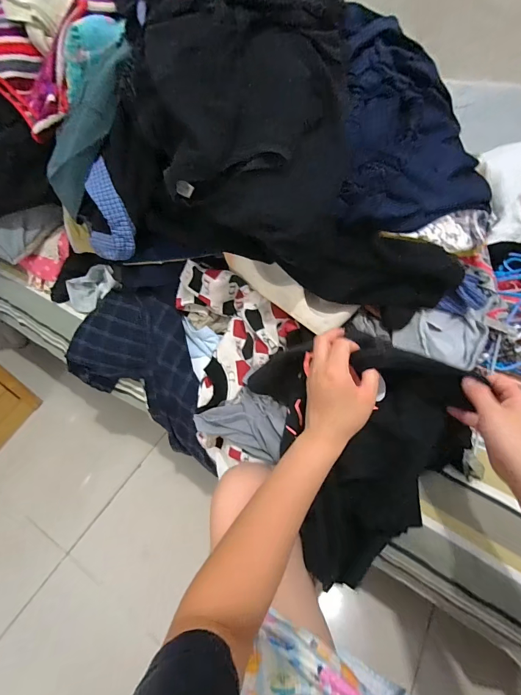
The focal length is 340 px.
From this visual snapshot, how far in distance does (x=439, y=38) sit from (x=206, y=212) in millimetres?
1050

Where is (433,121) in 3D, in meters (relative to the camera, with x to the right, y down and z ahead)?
(0.281, -0.366, 0.554)

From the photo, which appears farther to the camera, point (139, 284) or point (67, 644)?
point (67, 644)

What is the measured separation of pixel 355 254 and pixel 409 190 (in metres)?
0.118

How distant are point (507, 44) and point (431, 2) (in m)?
0.256

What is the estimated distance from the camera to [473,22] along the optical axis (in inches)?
37.60

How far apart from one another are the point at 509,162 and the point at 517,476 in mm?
791

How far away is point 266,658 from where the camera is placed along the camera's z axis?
382 mm

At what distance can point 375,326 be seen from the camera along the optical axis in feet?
1.989

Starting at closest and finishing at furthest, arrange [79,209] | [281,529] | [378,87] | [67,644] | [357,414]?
[281,529] → [357,414] → [378,87] → [79,209] → [67,644]

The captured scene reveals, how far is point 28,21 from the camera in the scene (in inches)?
23.94

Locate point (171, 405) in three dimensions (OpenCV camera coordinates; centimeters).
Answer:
(-17.3, 11.3, 66.7)

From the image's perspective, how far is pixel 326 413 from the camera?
0.380m

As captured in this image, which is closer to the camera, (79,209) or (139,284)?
(79,209)

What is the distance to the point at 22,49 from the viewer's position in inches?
24.90

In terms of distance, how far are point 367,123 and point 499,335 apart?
17.21 inches

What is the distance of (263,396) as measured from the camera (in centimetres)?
57.2

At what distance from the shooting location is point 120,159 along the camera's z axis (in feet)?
1.776

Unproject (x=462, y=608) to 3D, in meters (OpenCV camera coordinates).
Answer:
(0.307, 0.397, 0.519)

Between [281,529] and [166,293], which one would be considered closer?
[281,529]

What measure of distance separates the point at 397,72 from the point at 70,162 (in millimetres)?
530

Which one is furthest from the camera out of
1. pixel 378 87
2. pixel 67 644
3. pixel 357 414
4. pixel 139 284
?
pixel 67 644

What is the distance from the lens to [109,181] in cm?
55.5
